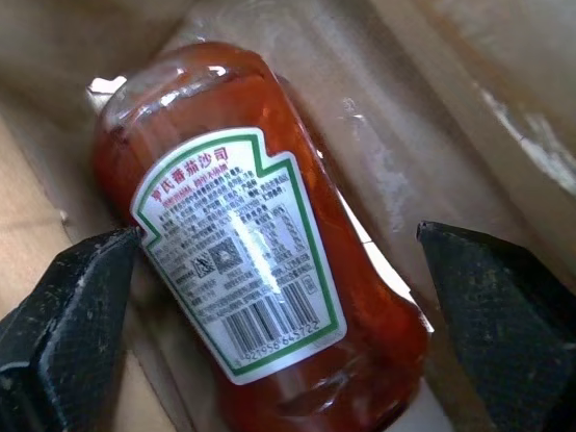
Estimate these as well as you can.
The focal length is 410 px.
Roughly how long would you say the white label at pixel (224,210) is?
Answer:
It comes to about 0.059 metres.
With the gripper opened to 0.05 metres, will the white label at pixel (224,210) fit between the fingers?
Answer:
Yes.
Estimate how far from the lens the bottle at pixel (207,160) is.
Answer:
Depth: 0.099 metres.
